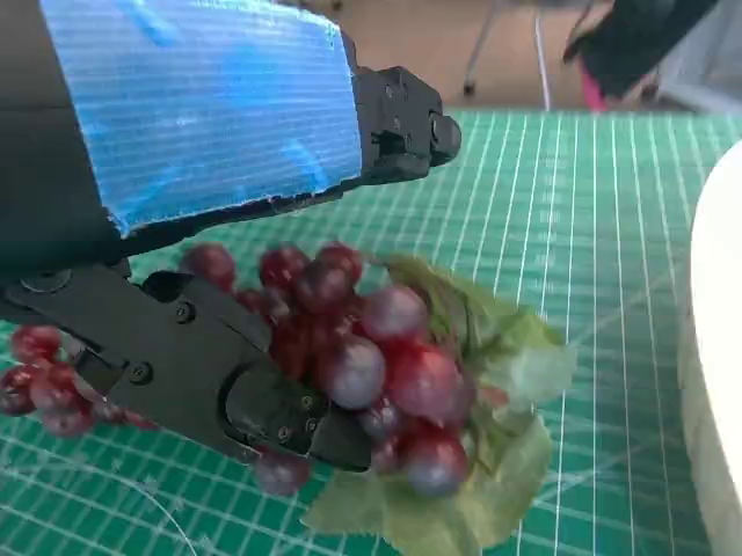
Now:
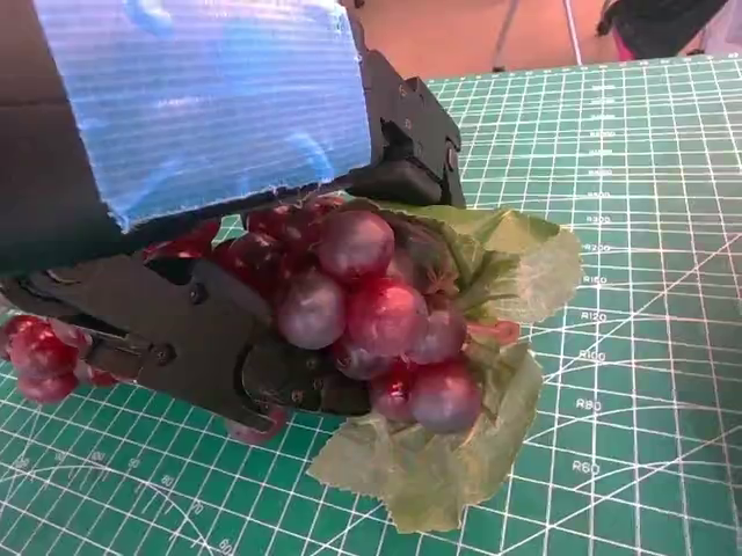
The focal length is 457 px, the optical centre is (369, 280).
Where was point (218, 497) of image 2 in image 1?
[200, 497]
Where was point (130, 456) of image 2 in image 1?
[115, 458]
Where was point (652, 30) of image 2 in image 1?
[612, 65]
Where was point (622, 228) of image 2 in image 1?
[565, 269]
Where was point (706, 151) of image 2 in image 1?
[640, 204]
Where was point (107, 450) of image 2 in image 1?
[92, 451]
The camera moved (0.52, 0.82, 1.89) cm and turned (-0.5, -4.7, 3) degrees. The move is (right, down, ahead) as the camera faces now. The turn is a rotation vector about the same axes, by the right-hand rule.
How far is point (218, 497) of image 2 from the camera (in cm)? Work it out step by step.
Same point in image 1: (200, 497)
Lens distortion: small
Without the rotation = (200, 497) rotated by (0.5, 4.7, -3) degrees = (253, 494)
Shift in x = 253 − 218 = 35 px
Pixels from centre = 253 − 369 = -116 px
Depth = (focal length × move right − pixels from centre × move ahead) / shift = (457 × 0.52 − (-116) × 1.89) / 35 = (237.64 − (-219.24)) / 35 = 456.88 / 35 = 13.1 cm
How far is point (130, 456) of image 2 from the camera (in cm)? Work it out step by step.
Same point in image 1: (115, 458)
Lens distortion: small
Without the rotation = (115, 458) rotated by (0.5, 4.7, -3) degrees = (172, 458)
Shift in x = 172 − 130 = 42 px
Pixels from centre = 172 − 369 = -197 px
Depth = (focal length × move right − pixels from centre × move ahead) / shift = (457 × 0.52 − (-197) × 1.89) / 42 = (237.64 − (-372.33)) / 42 = 609.97 / 42 = 14.5 cm
